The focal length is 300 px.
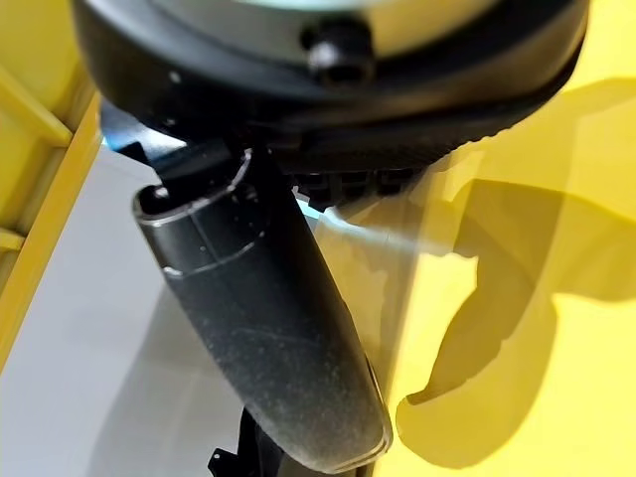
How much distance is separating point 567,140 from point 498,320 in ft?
0.202

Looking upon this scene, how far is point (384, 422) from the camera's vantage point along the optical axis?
86mm

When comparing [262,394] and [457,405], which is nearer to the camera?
[262,394]

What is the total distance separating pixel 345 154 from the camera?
7.3 cm

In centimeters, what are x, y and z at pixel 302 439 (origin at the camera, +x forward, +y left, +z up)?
(7.7, 0.4, -4.9)

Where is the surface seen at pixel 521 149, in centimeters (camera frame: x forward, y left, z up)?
(10.7, -7.2, 3.4)

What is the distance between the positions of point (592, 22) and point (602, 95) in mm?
30

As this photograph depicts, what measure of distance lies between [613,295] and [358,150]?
0.075 meters

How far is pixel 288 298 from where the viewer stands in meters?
0.062

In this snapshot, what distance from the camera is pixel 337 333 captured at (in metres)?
0.070

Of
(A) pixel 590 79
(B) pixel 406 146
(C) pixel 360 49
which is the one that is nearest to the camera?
(C) pixel 360 49

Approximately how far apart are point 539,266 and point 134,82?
11.3 cm

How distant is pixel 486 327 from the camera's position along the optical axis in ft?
0.334

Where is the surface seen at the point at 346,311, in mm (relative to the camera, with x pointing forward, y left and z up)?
(75, -7, -16)

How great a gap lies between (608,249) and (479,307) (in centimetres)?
3.9

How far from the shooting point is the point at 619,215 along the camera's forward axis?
0.261 ft

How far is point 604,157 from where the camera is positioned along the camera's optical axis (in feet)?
0.283

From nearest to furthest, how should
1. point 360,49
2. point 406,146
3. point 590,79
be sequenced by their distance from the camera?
point 360,49 → point 406,146 → point 590,79

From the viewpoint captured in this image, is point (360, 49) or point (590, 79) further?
point (590, 79)

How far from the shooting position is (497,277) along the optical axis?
0.338 ft

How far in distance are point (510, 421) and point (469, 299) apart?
38 mm

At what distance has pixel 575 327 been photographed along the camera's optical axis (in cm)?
8.1
